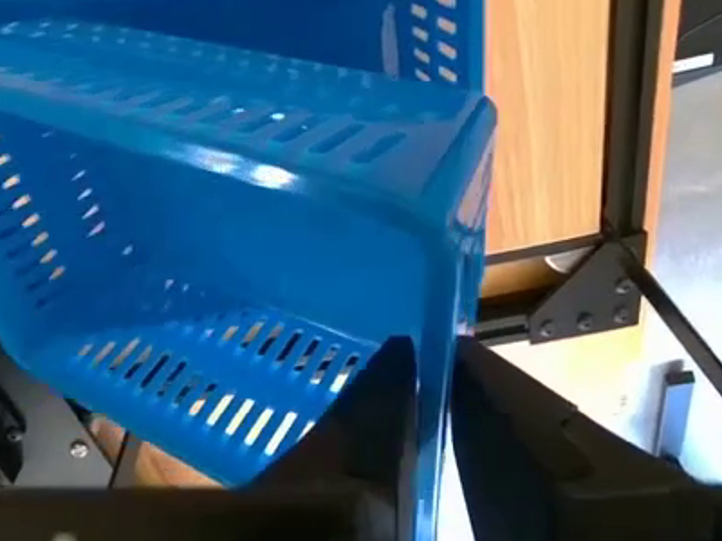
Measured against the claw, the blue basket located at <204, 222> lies left.
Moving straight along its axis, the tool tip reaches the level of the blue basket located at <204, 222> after 72 millimeters.
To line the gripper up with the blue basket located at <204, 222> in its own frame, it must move 9 millimeters up.
